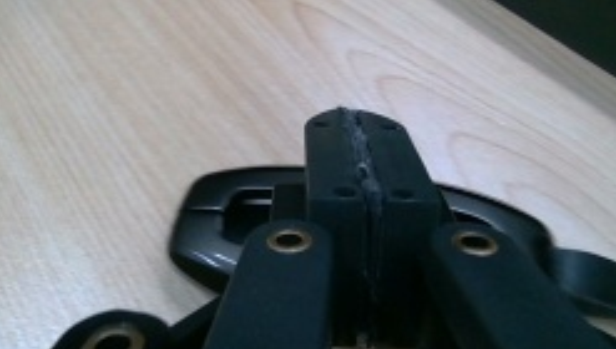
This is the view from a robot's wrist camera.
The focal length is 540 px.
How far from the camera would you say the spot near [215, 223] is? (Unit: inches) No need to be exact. Approximately 4 inches.
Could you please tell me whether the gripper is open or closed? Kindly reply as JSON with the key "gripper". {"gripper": "closed"}
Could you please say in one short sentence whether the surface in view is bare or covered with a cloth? The surface is bare, with no cloth over it.
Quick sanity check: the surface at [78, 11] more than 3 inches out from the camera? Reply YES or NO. YES.
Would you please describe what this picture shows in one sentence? A black robotic gripper is seen in front of a glossy black object with rounded ends, resting on a light surface with a wood-grain pattern.
